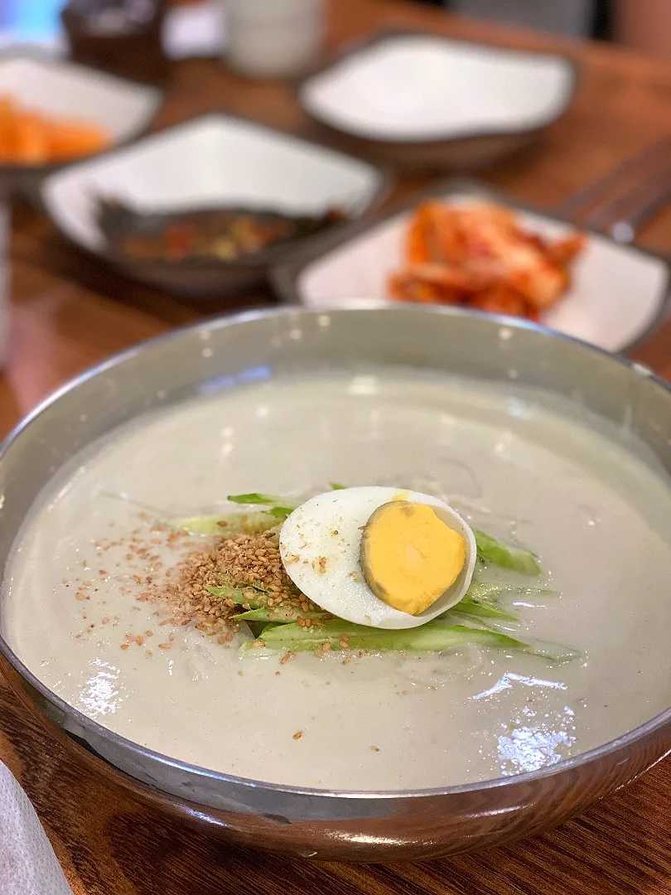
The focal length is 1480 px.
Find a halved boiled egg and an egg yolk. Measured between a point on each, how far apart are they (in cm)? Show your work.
Halved boiled egg: pixel (379, 555), depth ≈ 39.4 cm
Egg yolk: pixel (410, 556), depth ≈ 39.2 cm
Gap across the image ≈ 0.8 cm
Depth gap = 39.4 - 39.2 = 0.2 cm
Total distance = sqrt(gap across the image^2 + depth gap^2) = sqrt(0.8^2 + 0.2^2) = 0.8 cm
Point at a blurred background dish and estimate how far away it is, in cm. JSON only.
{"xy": [210, 187], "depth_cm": 73.0}
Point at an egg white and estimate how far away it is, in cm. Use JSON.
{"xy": [338, 556], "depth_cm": 40.1}
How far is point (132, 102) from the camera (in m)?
0.782
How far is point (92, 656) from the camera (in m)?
0.401
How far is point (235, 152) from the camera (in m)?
0.731
